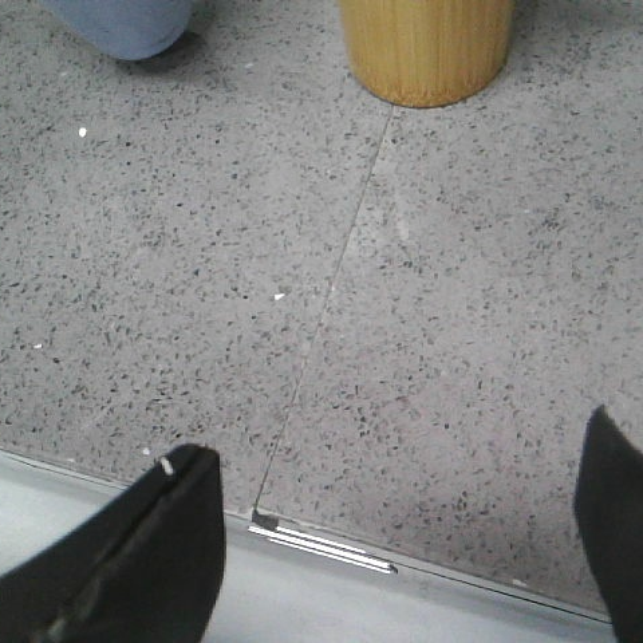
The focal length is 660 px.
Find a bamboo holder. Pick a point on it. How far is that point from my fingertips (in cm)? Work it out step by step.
Where the fingertips would meet: pixel (399, 487), depth ≈ 11.7 cm
Bamboo holder: pixel (418, 52), depth ≈ 28.5 cm
Forward = object depth − fingertip depth = 28.5 − 11.7 = 16.8 cm
Right of the fingertips ≈ 1.2 cm
Down from the fingertips ≈ -14.1 cm
Distance = √(forward² + right² + down²) = √(16.8² + 1.2² + (-14.1)²) = 22.0 cm
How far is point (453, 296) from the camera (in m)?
0.27
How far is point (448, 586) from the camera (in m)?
0.23
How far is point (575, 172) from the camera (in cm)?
29.4
